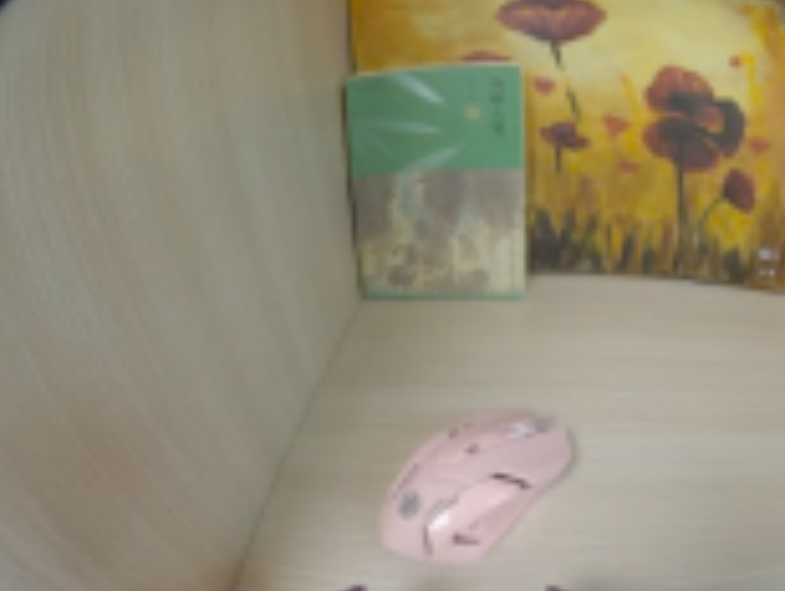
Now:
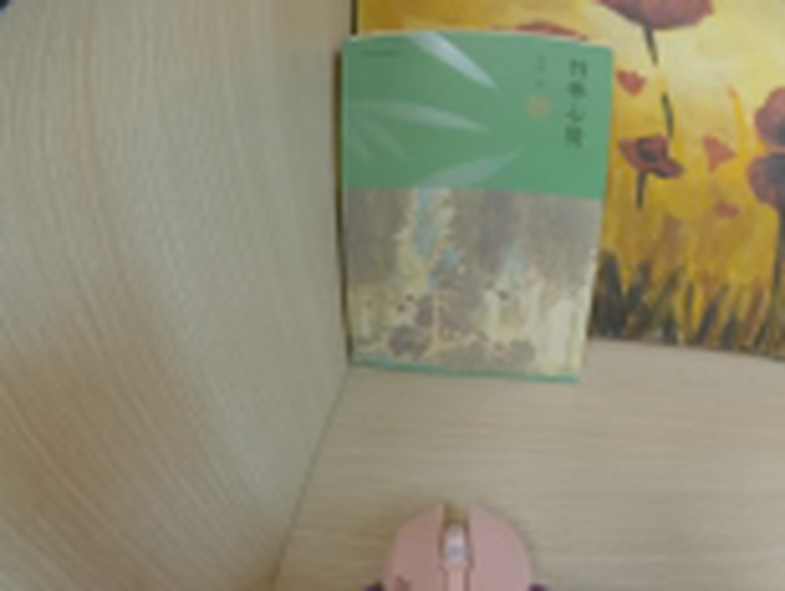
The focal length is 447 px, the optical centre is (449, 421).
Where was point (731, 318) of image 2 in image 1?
[647, 248]
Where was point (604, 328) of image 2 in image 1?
[543, 262]
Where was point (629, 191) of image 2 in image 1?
[550, 162]
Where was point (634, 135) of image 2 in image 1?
[550, 122]
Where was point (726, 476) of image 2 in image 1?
[632, 348]
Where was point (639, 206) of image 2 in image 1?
[558, 171]
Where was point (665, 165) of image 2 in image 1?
[574, 140]
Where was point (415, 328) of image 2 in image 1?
[405, 266]
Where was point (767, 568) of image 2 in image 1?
[664, 402]
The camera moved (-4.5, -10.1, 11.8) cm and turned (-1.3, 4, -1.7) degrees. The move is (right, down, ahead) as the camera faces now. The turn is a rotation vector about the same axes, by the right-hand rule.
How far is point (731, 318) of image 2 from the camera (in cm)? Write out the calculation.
Same point in image 1: (647, 248)
Lens distortion: too large to triangulate
Depth by eye ≈ 30.4 cm
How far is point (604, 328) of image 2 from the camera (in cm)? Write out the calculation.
Same point in image 1: (543, 262)
Lens distortion: too large to triangulate
Depth by eye ≈ 32.8 cm
